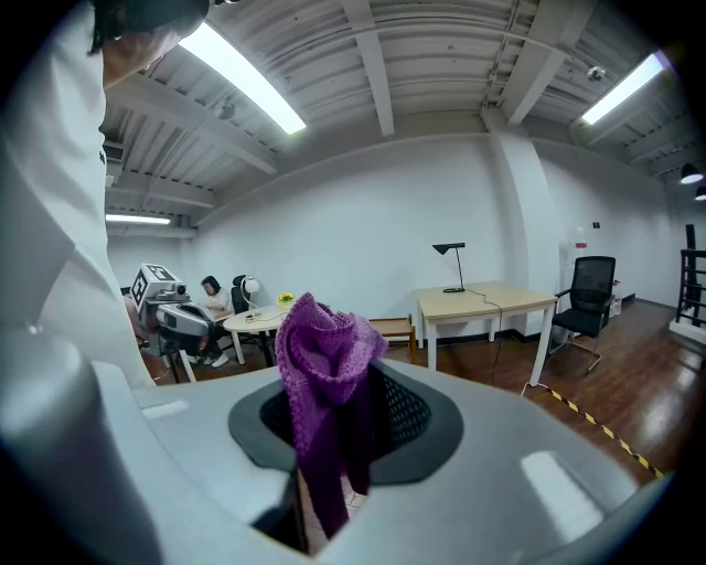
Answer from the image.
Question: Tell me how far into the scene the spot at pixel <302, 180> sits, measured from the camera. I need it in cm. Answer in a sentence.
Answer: The spot at pixel <302, 180> has a depth from the camera of 188.0 cm.

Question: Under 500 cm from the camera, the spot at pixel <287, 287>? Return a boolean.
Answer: true

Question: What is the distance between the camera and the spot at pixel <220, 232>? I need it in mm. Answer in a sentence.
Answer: The depth of the spot at pixel <220, 232> is 2366 mm.

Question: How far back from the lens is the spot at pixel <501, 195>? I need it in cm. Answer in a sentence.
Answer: The depth of the spot at pixel <501, 195> is 133.0 cm.

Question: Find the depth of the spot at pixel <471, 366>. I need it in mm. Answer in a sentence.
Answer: Relative to the camera, the spot at pixel <471, 366> sits at a depth of 1200 mm.

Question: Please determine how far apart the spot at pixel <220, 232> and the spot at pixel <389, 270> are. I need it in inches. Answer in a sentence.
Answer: The spot at pixel <389, 270> lies at a distance from the spot at pixel <220, 232> of about 113.5 in.

